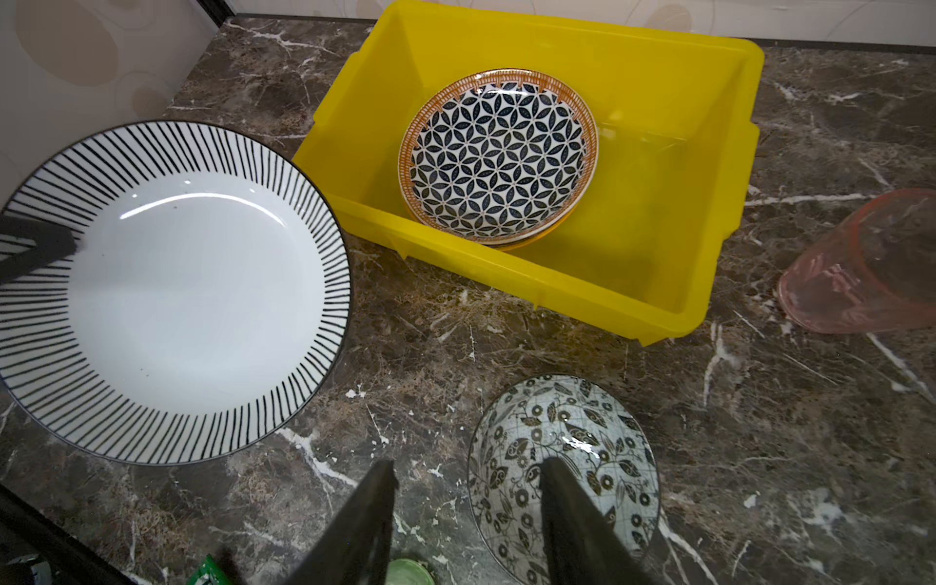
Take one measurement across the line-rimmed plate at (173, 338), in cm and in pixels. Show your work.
True span: about 20.1 cm
Edge pixels: (175, 121), (175, 463)
Span in the image = 463 - 121 = 342 px
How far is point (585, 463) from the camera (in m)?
0.243
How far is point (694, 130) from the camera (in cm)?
33.5
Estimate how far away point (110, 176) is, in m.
0.208
